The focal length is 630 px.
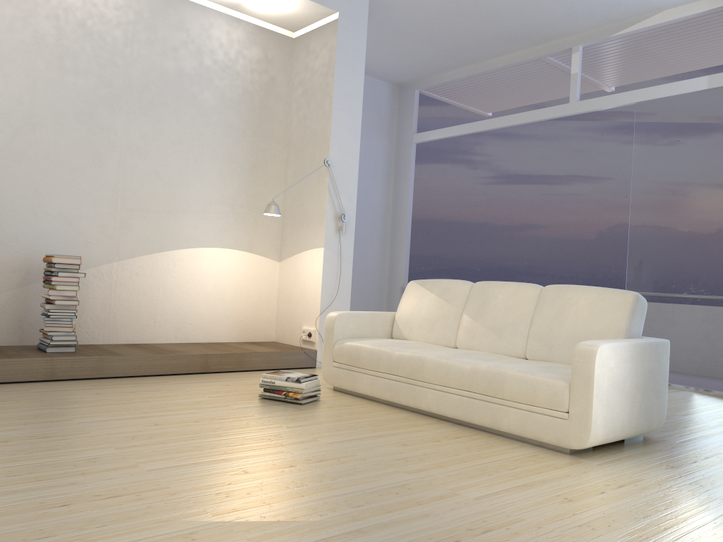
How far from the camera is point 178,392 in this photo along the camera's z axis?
411 cm

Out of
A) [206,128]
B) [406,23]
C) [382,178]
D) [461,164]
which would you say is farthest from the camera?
[461,164]

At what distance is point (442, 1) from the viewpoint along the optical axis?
20.1ft

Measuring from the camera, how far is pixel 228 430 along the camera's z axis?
316 centimetres

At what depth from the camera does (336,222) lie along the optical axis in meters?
5.73

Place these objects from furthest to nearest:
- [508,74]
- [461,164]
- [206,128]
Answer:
[461,164], [508,74], [206,128]

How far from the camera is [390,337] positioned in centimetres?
490

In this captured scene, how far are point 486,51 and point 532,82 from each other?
105cm

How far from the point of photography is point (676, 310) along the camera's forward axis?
19.0ft

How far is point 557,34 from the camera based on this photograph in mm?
6708

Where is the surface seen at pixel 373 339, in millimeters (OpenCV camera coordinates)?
(89, 498, 4527)

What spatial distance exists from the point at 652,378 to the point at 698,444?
0.51 meters

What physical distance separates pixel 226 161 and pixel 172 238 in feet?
2.94

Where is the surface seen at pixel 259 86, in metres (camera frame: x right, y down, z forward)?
(-0.98, -1.76, 5.99)

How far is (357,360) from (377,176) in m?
4.69

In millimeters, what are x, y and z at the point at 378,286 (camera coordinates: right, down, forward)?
(229, 219, 8635)

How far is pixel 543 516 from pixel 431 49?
6.20 meters

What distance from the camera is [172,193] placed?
5448mm

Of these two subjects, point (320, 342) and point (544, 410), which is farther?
point (320, 342)

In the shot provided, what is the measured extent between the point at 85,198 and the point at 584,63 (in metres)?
5.63

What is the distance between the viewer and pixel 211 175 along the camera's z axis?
5.68 meters

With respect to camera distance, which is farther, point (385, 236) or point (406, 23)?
point (385, 236)
